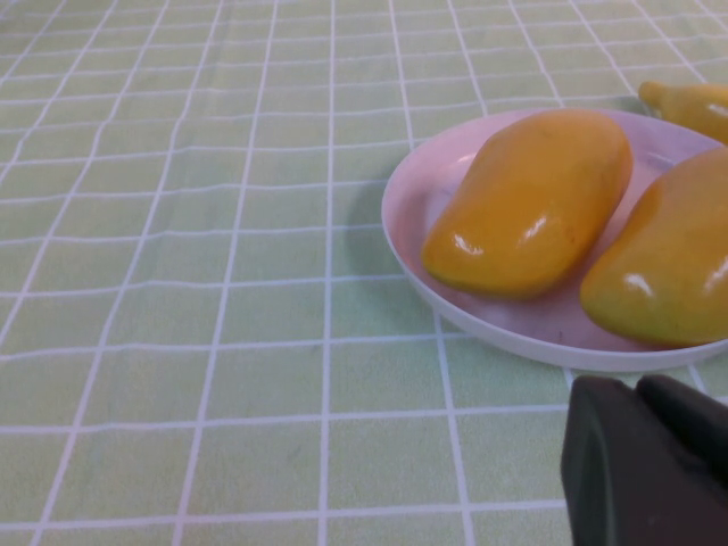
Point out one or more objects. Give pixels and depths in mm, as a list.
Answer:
- pink plate (410, 193): 358 mm

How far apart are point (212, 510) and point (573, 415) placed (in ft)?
0.547

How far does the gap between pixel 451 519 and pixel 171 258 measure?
0.191 metres

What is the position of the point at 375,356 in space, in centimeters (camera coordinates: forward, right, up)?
(28.9, 0.7, -3.1)

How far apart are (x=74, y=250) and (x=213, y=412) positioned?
5.41 inches

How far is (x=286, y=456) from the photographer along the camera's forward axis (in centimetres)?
25.6

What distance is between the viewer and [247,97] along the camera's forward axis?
1.546 feet

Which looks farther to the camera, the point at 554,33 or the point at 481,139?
the point at 554,33

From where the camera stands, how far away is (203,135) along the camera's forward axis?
17.09 inches

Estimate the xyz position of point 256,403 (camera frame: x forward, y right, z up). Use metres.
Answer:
(0.275, -0.041, -0.048)

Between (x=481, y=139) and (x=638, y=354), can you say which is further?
(x=481, y=139)

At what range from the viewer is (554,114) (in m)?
0.313

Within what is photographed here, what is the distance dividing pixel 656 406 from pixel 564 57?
44.0 centimetres

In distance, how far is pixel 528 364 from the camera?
282mm

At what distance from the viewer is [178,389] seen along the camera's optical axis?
0.282 m

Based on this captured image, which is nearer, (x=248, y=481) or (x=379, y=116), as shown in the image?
(x=248, y=481)

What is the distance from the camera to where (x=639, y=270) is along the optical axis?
25.5 cm

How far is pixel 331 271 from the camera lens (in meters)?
0.332
